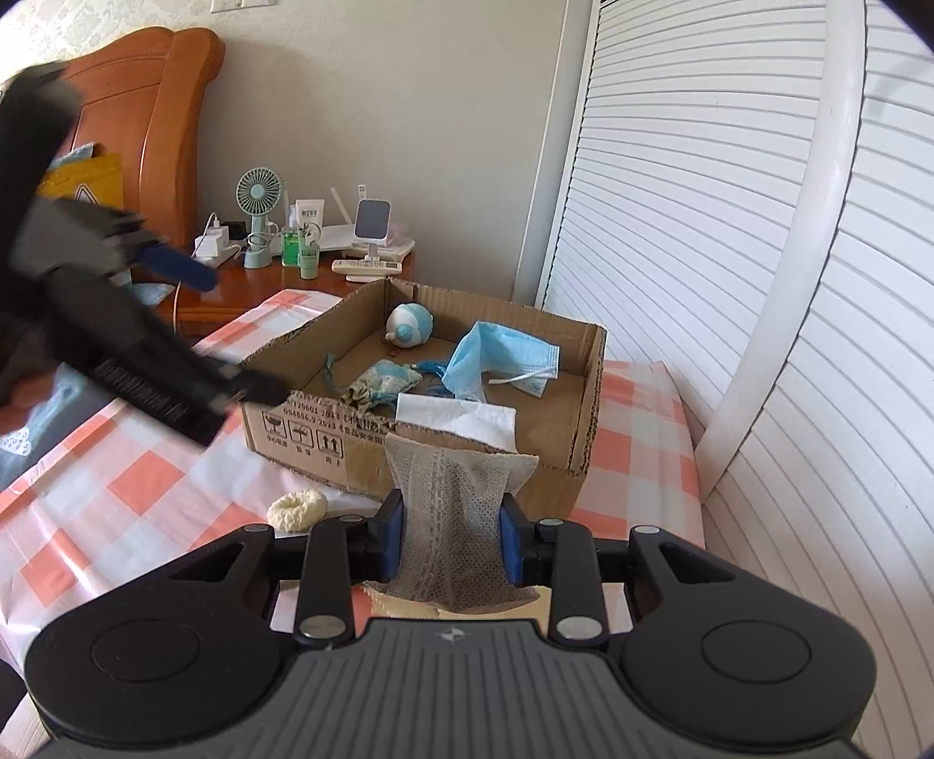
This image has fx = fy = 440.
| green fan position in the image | (256, 193) |
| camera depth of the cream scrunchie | 253 millimeters. |
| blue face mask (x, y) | (501, 356) |
